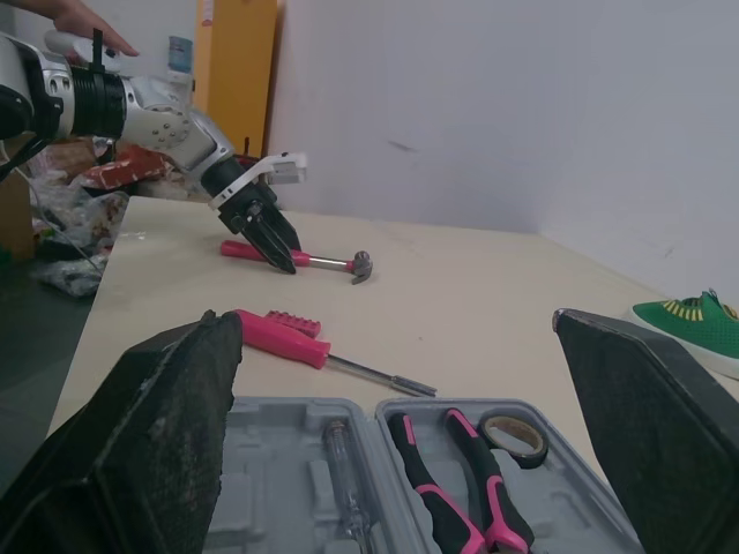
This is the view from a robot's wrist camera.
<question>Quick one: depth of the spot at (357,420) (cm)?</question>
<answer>About 26.6 cm.</answer>
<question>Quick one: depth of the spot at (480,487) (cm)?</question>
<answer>About 23.8 cm.</answer>
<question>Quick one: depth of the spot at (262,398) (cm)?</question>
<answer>About 27.1 cm.</answer>
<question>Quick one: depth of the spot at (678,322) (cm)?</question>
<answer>About 52.9 cm.</answer>
